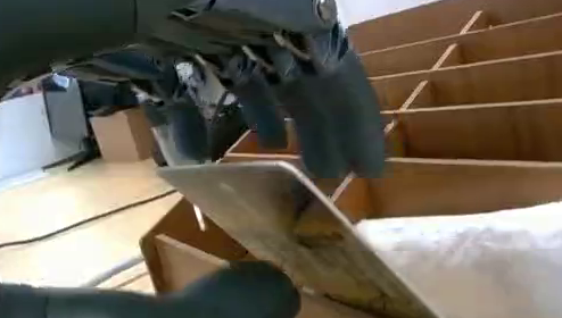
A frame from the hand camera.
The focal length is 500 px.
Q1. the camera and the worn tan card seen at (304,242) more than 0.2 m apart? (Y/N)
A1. N

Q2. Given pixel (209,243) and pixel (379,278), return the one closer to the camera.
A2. pixel (379,278)

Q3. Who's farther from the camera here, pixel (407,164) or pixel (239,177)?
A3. pixel (407,164)

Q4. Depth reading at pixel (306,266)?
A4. ~0.122 m

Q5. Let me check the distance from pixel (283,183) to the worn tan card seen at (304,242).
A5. ~0.023 m

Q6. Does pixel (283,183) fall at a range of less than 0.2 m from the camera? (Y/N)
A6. Y

